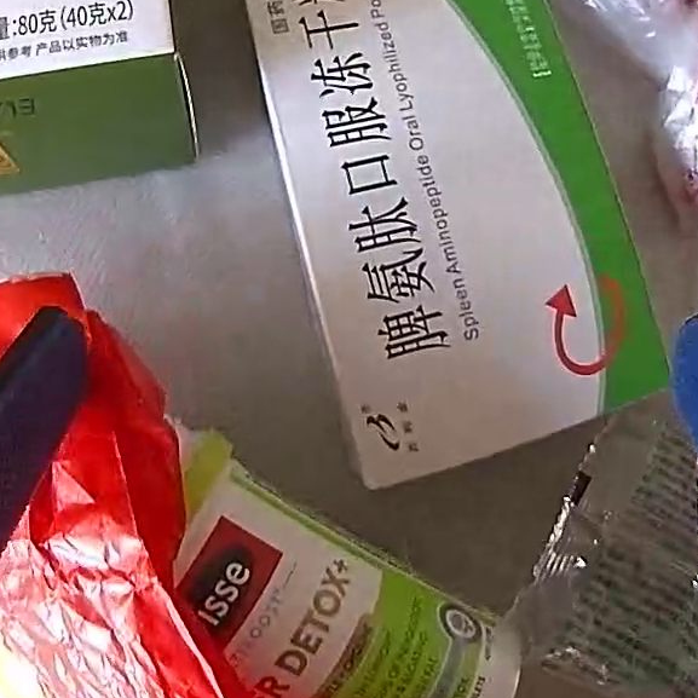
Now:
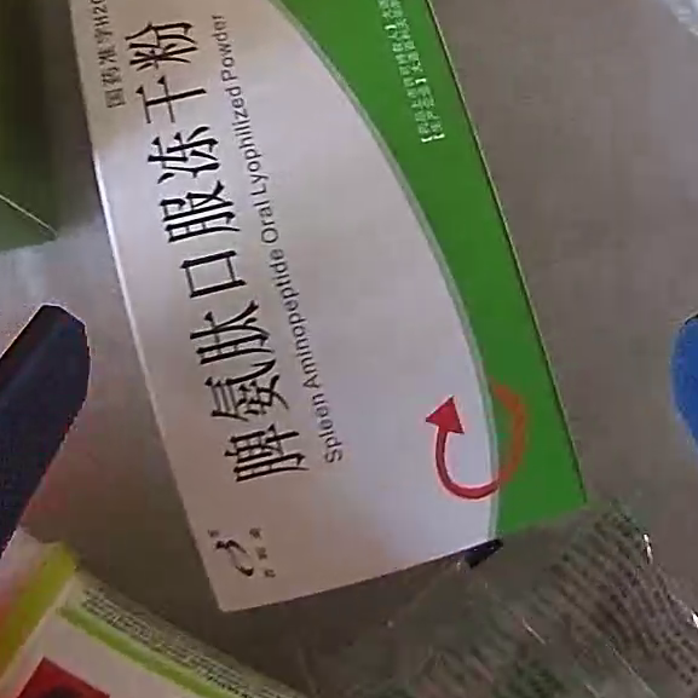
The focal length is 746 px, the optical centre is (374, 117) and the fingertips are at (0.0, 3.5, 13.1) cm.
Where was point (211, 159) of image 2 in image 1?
[365, 79]
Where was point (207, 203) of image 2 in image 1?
[363, 115]
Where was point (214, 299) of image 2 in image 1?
[370, 196]
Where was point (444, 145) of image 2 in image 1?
[551, 80]
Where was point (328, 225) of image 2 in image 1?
[464, 138]
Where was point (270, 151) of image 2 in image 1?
[414, 75]
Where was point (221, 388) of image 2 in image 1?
[376, 273]
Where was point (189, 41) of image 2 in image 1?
out of view
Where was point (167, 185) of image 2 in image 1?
[328, 99]
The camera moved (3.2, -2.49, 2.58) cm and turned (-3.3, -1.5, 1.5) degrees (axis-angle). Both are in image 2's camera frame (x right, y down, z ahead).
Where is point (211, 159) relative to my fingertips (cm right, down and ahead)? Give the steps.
Match in image 1: (365, 79)
Lens distortion: small
With the camera's turn undone = (365, 79) rotated by (3.3, 1.5, -1.5) degrees = (383, 36)
Parallax in x = 383 - 211 = 172 px
Pixels from centre = 383 - 374 = 9 px
Depth = (focal length * move right - pixels from centre * move ahead) / parallax = (746 * 3.2 - 9 * 2.58) / 172 = (2387.2 - 23.22) / 172 = 2363.98 / 172 = 13.7 cm
Right of the camera = (x - centre x) * depth / focal length = (211 - 374) * 13.7 / 746 = -3.0 cm
Down from the camera = (y - centre y) * depth / focal length = (159 - 117) * 13.7 / 746 = 0.8 cm
From the fingertips = (right, down, depth) - fingertips = (-3.0, 0.8, 13.7) - (0.0, 3.5, 13.1) = (-3.0, -2.7, 0.6) cm
Between the fingers? no
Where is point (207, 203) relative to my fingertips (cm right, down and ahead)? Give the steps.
Match in image 1: (363, 115)
Lens distortion: small
With the camera's turn undone = (363, 115) rotated by (3.3, 1.5, -1.5) degrees = (382, 72)
Parallax in x = 382 - 207 = 175 px
Pixels from centre = 382 - 374 = 8 px
Depth = (focal length * move right - pixels from centre * move ahead) / parallax = (746 * 3.2 - 8 * 2.58) / 175 = (2387.2 - 20.64) / 175 = 2366.56 / 175 = 13.5 cm
Right of the camera = (x - centre x) * depth / focal length = (207 - 374) * 13.5 / 746 = -3.0 cm
Down from the camera = (y - centre y) * depth / focal length = (203 - 117) * 13.5 / 746 = 1.6 cm
From the fingertips = (right, down, depth) - fingertips = (-3.0, 1.6, 13.5) - (0.0, 3.5, 13.1) = (-3.0, -1.9, 0.4) cm
Between the fingers? maybe
